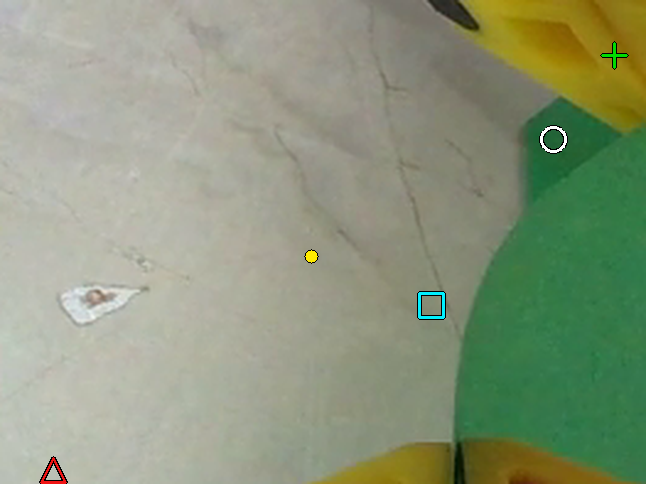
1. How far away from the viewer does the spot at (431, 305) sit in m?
Approximately 0.155 metres.
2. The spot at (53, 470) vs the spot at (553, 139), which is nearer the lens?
The spot at (53, 470).
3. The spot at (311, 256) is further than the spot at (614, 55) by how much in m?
Approximately 0.053 metres.
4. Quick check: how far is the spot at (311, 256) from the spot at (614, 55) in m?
Approximately 0.066 metres.
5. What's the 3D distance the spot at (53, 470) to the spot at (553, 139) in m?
Approximately 0.093 metres.
